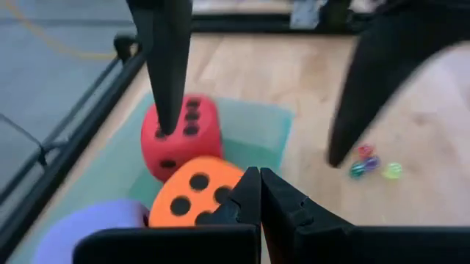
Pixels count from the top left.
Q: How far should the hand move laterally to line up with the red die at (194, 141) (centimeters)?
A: 5.0 centimeters to the left
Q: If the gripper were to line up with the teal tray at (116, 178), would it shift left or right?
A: left
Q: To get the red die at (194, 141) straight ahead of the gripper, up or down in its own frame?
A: down
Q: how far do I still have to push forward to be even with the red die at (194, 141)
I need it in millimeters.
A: approx. 113 millimeters
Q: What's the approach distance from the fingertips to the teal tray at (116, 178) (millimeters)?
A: approx. 163 millimeters
